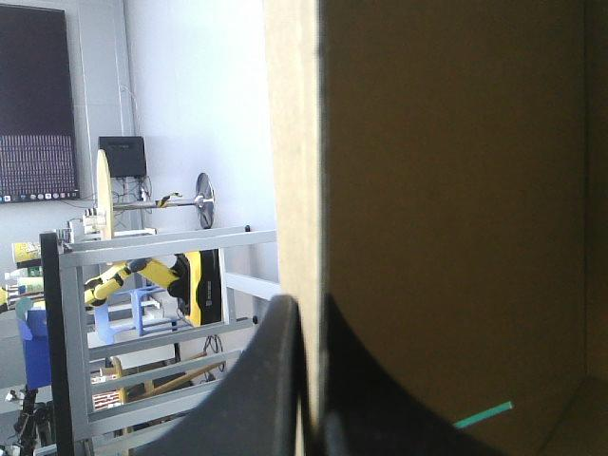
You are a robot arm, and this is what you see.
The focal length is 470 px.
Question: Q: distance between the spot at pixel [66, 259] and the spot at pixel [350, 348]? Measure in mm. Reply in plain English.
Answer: roughly 1175 millimeters

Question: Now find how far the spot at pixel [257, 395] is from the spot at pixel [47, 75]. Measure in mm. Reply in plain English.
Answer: Just about 4633 millimeters.

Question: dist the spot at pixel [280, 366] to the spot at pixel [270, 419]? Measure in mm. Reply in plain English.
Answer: ~16 millimeters

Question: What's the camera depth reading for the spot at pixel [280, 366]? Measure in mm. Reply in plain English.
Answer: Its depth is about 83 millimeters.

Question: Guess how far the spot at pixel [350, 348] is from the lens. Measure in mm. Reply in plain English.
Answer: I'd say 88 millimeters.

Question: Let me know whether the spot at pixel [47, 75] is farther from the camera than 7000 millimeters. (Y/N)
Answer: N

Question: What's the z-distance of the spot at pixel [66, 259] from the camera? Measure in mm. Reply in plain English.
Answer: I'd estimate 1116 millimeters.

